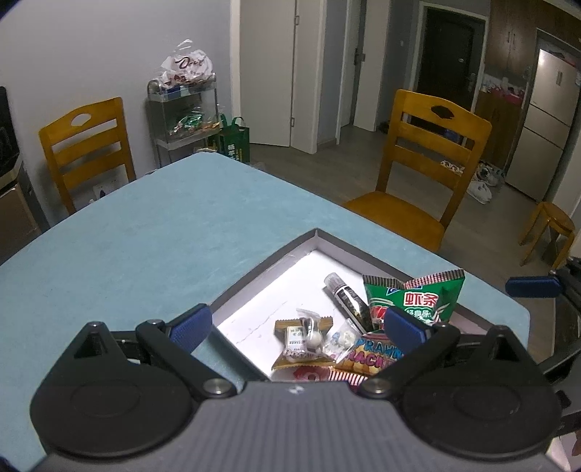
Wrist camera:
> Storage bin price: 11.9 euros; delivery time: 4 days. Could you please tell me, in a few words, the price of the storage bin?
11.9 euros
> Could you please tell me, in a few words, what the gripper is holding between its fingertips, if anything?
Nothing; it appears open
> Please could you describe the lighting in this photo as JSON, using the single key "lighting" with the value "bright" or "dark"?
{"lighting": "bright"}
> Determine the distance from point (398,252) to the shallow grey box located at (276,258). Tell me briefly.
Best guess: 186 mm.
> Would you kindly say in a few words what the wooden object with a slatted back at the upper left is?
A wooden chair
